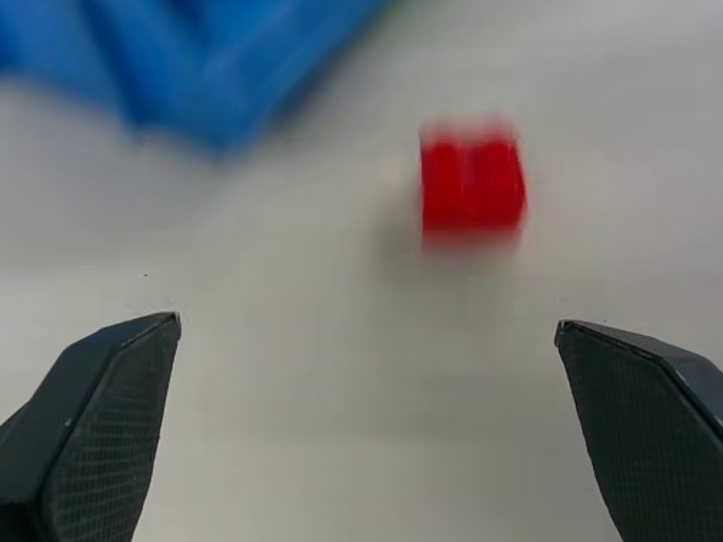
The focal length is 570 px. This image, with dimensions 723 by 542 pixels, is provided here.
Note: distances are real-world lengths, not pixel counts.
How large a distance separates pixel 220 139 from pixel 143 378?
0.138 meters

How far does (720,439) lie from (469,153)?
0.440ft

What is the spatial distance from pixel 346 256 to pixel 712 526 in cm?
13.8

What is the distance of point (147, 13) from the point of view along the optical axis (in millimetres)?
176

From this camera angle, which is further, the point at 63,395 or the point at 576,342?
the point at 576,342

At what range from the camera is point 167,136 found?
0.238 m

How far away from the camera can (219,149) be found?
20.4 cm

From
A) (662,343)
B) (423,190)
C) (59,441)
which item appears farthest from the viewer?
(423,190)

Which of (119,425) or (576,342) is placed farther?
(576,342)

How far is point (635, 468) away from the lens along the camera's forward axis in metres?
0.078

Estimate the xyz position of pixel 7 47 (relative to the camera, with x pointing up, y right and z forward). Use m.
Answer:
(0.100, -0.158, 0.247)

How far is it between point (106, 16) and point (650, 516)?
0.204 metres

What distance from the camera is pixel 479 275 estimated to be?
7.05 inches

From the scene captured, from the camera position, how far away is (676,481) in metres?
0.070

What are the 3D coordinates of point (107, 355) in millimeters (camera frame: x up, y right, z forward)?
(-11, -33, 72)

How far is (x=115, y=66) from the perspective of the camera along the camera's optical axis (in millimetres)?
200

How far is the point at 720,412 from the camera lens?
0.221ft

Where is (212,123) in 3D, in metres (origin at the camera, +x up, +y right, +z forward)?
(0.052, -0.053, 0.199)

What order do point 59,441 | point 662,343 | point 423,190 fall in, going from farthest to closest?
point 423,190 → point 662,343 → point 59,441

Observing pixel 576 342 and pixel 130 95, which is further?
pixel 130 95

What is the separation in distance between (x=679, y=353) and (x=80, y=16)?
20.8cm

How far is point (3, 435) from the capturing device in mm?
60
